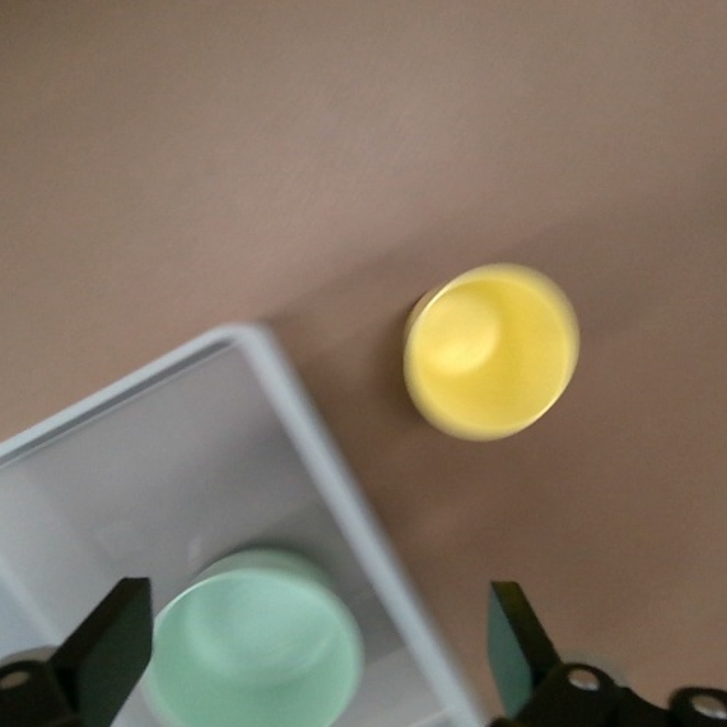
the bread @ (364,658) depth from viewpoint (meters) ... no bread in this image
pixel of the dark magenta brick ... no dark magenta brick visible
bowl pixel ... (258,653)
